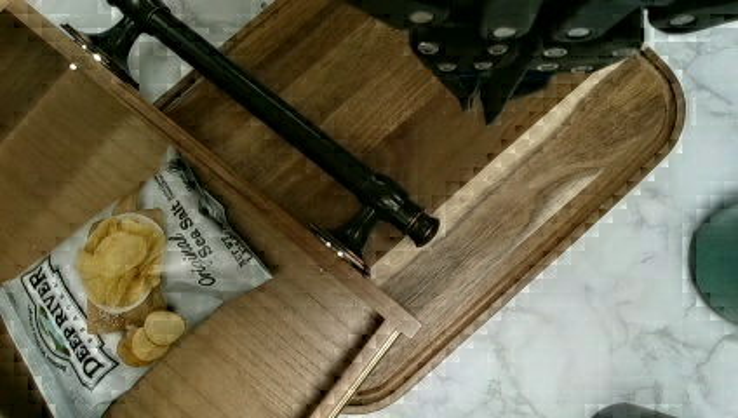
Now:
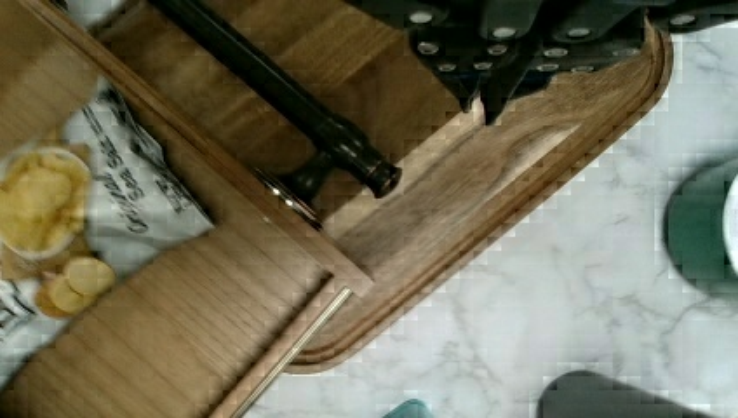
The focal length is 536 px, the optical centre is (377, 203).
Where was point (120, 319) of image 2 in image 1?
[189, 366]
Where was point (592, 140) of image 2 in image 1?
[617, 182]
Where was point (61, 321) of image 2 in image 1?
[141, 370]
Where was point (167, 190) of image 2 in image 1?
[232, 247]
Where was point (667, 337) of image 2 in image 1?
[703, 367]
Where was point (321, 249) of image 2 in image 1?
[370, 294]
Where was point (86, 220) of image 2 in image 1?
[161, 276]
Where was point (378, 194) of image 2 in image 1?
[419, 243]
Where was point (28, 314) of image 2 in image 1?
[113, 364]
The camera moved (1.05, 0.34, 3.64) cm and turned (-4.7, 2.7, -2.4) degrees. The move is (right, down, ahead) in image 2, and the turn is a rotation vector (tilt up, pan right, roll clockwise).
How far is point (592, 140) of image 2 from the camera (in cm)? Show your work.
Match in image 1: (617, 182)
Lens distortion: small
With the camera's turn undone = (617, 182) rotated by (4.7, -2.7, 2.4) degrees = (590, 148)
Shift in y = 148 − 140 = 8 px, too small to triangulate
Depth ≈ 40.0 cm
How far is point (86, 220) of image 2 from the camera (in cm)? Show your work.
Match in image 1: (161, 276)
Lens distortion: small
With the camera's turn undone = (161, 276) rotated by (4.7, -2.7, 2.4) degrees = (131, 223)
Shift in x = 131 − 86 = 45 px
Pixels from centre = 131 − 377 = -246 px
Depth = (focal length × move right − pixels from centre × move ahead) ÷ shift = (536 × 1.05 − (-246) × 3.64) ÷ 45 = (562.8 − (-895.44)) ÷ 45 = 1458.24 ÷ 45 = 32.4 cm
